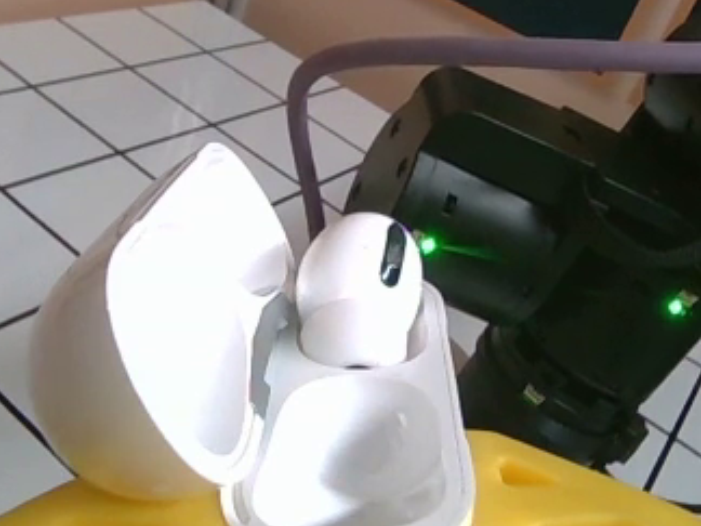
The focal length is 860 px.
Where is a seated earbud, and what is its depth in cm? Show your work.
Pixel: (360, 280)
Edge pixels: (295, 290), (420, 290)
Span in pixels = 420 - 295 = 125 px
Actual span ~ 1.5 cm
Distance = focal length * actual span / span in pixels = 860 * 1.5 / 125 = 10.3 cm
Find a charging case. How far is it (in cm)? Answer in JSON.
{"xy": [178, 388], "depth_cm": 6.8}
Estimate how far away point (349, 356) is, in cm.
9.1
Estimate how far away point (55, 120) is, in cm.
61.9
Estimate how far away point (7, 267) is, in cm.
47.4
